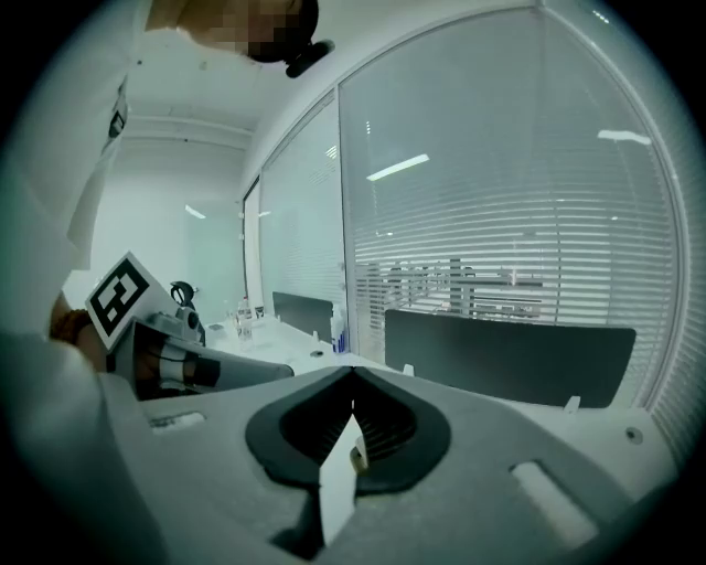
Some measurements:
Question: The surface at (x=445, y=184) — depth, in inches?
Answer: 18.2 inches

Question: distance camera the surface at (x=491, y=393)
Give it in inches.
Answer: 14.1 inches

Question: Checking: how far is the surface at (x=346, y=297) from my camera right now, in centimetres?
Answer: 78.3 centimetres

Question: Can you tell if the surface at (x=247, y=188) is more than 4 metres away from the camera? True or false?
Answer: false

